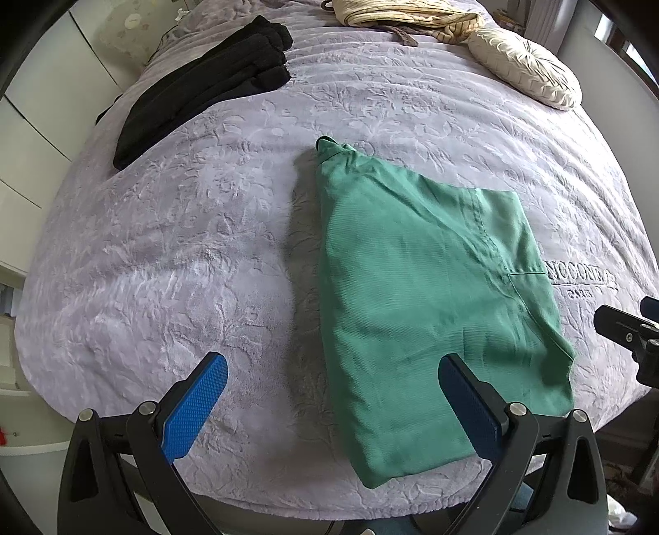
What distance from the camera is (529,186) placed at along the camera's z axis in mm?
282

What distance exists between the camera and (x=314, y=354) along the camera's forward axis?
0.242 meters

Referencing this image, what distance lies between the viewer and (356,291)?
0.212 m

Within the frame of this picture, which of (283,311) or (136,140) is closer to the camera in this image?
(283,311)

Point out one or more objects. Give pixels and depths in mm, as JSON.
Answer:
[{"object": "bed", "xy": [173, 230], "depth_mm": 305}]

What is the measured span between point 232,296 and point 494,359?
0.897 ft

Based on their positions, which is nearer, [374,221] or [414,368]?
[414,368]

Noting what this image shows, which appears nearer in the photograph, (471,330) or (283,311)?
(471,330)

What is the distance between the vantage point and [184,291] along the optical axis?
0.912ft

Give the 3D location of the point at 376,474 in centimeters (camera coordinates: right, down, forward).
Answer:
(3.5, 15.1, 15.0)

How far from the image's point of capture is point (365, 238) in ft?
0.749

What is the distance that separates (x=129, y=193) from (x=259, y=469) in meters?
0.479

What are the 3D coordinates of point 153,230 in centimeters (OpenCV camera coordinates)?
(-26.4, -7.0, 30.8)

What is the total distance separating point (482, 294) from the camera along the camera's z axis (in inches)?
8.08

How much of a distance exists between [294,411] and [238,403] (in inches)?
2.42

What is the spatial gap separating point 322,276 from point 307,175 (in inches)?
6.20

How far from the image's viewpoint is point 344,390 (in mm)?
184

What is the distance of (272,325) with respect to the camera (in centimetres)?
25.5
